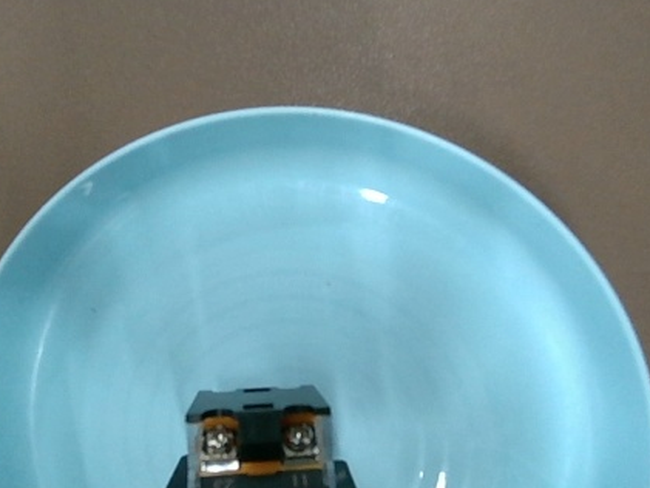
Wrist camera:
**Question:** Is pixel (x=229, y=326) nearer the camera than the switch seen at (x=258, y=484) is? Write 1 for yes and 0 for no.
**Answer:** 0

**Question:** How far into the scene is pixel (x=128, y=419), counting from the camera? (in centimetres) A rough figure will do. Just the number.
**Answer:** 17

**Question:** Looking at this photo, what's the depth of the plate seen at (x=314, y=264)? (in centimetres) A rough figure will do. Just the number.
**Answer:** 16

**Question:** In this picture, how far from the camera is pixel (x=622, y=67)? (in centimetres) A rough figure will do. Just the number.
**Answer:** 16

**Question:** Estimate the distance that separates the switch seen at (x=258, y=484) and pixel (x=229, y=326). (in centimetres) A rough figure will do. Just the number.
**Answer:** 6

